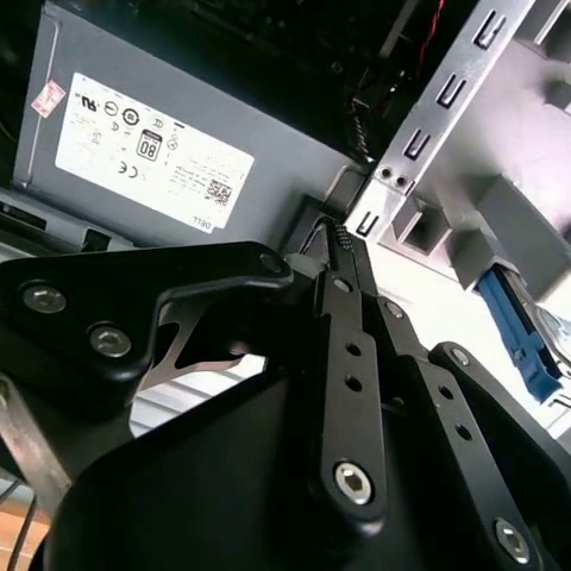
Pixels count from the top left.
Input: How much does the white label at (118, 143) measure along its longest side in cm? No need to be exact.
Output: approx. 8 centimeters
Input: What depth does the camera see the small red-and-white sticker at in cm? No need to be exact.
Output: approx. 19 centimeters
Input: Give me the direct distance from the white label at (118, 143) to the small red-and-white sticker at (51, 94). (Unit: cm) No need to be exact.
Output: approx. 3 centimeters
